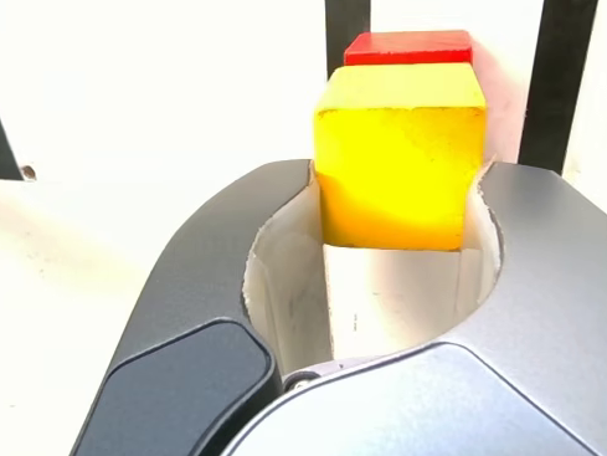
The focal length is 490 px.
**At which pixel can you see the yellow cube, and how far away, in m? If it isn't there, say skip.**
(400, 160), 0.11 m

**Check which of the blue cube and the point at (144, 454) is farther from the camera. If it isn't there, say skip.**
skip

